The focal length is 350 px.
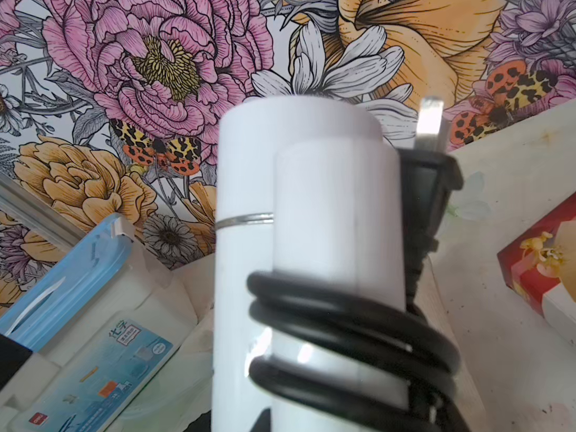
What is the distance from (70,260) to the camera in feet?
2.161

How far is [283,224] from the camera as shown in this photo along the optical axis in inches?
3.19

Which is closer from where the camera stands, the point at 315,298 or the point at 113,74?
the point at 315,298

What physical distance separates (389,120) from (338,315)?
516mm

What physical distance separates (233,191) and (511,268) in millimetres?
279

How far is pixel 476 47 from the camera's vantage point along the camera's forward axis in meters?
0.435

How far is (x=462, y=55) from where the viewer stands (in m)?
0.446

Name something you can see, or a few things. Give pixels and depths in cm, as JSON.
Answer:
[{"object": "sticker", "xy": [101, 376], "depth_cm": 57.1}]

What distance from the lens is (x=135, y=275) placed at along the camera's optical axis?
1.833 ft

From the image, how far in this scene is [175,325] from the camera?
1.986ft

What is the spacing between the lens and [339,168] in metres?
0.076

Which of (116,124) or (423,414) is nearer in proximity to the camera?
(423,414)

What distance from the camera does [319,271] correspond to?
74 millimetres

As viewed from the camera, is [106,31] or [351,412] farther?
[106,31]

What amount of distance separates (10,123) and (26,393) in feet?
1.457

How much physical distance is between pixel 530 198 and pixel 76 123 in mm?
727

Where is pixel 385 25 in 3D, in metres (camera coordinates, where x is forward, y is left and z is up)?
(0.454, -0.131, 0.234)

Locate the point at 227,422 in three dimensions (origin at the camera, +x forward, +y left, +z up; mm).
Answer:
(96, 15, -50)
